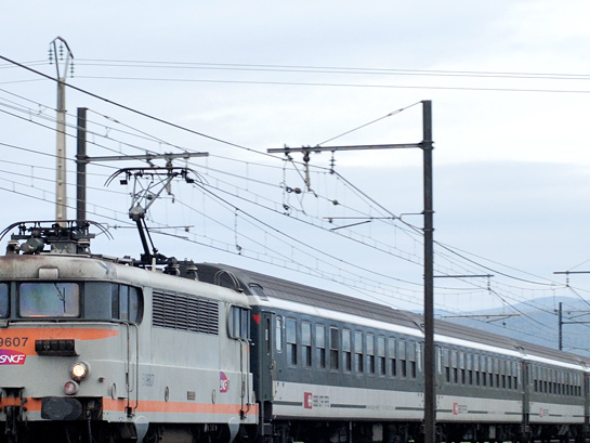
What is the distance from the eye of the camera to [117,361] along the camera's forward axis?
71.2 feet

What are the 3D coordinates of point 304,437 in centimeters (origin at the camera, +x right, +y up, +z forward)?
(24, -535, 3369)

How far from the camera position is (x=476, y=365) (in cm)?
4610

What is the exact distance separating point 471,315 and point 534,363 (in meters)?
10.4

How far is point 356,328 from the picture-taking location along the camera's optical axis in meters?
35.7

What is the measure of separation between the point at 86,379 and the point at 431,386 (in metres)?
11.8

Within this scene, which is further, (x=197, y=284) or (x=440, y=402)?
(x=440, y=402)

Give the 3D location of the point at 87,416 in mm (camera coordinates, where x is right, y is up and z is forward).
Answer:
(-3242, -3042, 21067)

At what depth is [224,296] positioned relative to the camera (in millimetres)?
26838

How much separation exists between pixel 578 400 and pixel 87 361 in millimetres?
43455

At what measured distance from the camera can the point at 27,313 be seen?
21813mm

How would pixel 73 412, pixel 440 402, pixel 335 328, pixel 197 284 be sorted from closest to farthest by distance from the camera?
pixel 73 412 → pixel 197 284 → pixel 335 328 → pixel 440 402

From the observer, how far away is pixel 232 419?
2697 centimetres

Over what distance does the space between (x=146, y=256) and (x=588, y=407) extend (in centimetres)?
4115

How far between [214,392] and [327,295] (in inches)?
409

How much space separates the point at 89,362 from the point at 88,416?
0.86 meters

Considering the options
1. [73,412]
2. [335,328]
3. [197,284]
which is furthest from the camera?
[335,328]

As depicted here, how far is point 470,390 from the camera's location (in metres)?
44.9

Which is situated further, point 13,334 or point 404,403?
point 404,403

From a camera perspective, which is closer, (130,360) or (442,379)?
(130,360)

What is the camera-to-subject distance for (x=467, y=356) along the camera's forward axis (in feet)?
148

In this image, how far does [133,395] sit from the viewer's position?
2225 centimetres

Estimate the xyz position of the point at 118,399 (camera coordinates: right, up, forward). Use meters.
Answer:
(-2.83, -2.85, 21.70)
